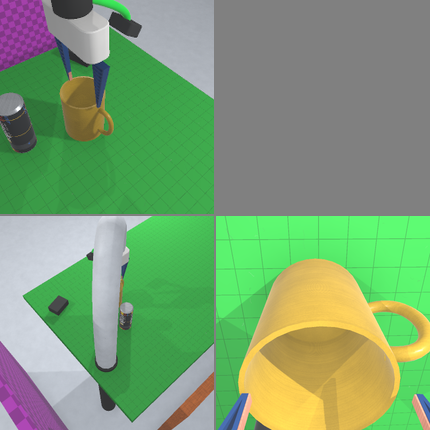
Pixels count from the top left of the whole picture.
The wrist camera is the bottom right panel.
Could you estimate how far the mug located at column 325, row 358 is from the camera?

Maybe 21.8 centimeters.

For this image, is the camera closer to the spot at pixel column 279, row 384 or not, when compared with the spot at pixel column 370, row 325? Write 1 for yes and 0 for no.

0

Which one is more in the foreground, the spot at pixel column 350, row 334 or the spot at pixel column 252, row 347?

That's the spot at pixel column 252, row 347.

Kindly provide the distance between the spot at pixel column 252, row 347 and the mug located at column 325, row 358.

Looks like 11.2 centimeters.

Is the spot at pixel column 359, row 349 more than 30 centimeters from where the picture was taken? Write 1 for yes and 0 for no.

0

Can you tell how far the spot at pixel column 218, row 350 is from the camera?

Its depth is about 24.5 centimeters.

